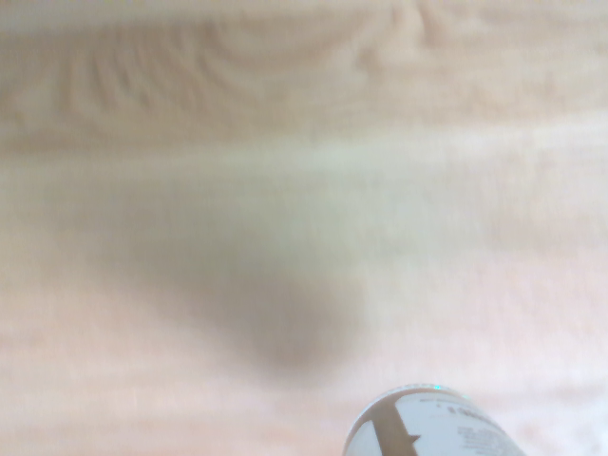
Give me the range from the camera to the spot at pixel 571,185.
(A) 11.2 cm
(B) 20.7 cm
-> (B) 20.7 cm
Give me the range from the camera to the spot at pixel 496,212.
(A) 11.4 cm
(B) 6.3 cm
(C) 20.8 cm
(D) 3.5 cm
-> (C) 20.8 cm
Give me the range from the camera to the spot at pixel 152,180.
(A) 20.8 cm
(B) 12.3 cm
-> (A) 20.8 cm
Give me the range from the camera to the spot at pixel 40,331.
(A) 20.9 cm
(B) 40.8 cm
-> (A) 20.9 cm
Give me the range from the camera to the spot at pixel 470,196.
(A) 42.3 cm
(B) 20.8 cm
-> (B) 20.8 cm
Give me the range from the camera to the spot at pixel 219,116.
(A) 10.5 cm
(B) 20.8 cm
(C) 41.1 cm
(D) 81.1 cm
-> (B) 20.8 cm
